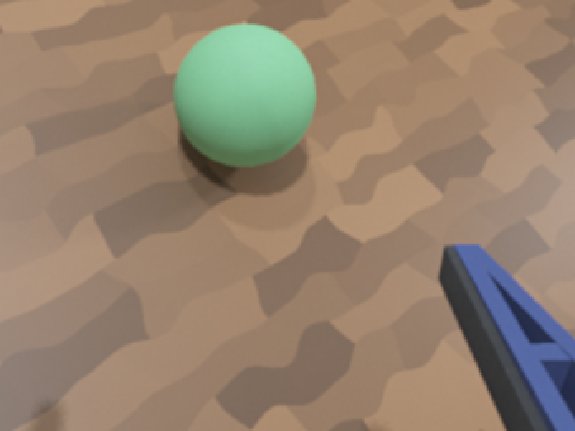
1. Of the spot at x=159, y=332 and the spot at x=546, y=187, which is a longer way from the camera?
The spot at x=546, y=187
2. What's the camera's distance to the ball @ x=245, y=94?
173 millimeters
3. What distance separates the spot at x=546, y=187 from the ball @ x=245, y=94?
124 millimeters
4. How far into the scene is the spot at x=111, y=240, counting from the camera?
178 millimeters
